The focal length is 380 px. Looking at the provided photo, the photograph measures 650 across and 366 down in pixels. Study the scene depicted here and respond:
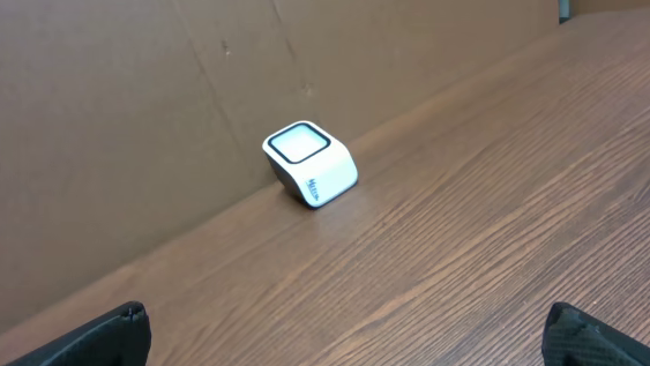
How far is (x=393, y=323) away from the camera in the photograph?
0.308 m

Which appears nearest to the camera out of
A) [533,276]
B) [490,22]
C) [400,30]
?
[533,276]

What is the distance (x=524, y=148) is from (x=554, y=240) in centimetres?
18.4

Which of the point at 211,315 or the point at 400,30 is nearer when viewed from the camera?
the point at 211,315

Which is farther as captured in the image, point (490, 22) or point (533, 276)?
point (490, 22)

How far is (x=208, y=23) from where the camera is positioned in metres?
0.563

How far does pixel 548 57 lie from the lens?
2.358 ft

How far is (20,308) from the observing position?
55.6 cm

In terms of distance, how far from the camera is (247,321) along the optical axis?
375 mm

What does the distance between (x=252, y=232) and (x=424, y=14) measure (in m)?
0.521

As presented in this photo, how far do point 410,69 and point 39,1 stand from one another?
577 mm

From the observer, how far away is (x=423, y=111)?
70.5 centimetres

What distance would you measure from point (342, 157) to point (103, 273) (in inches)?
16.29

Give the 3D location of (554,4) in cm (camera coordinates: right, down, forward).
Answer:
(53.5, -41.7, 85.3)

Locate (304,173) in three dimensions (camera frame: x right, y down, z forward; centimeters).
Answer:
(-2.7, -1.2, 50.7)

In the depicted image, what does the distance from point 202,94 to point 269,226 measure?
23.3 cm

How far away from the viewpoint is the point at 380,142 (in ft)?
2.135

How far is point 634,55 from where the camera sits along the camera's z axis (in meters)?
0.590

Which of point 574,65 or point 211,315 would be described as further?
point 574,65

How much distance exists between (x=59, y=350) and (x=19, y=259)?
0.611m

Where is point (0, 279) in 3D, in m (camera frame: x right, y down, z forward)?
(-0.455, 0.136, 0.537)

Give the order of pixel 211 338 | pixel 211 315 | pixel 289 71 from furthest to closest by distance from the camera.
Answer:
pixel 289 71, pixel 211 315, pixel 211 338

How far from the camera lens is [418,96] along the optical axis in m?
0.753
